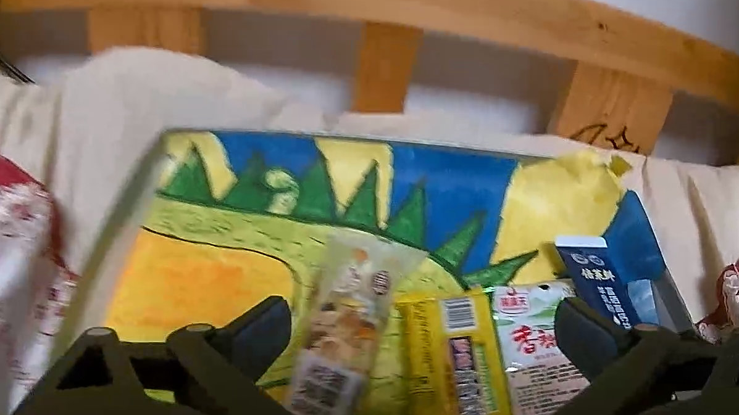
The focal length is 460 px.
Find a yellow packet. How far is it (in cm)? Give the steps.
Location: (455, 372)
Edge pixels: (407, 365), (500, 356)
Size in pixels = √((500 - 407)² + (365 - 356)²) = 93 px
Actual size ≈ 4.8 cm
Depth = focal length × actual size / size in pixels = 460 × 4.8 / 93 = 23.7 cm
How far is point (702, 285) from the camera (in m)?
0.297
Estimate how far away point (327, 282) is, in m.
0.237
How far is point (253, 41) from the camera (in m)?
0.365
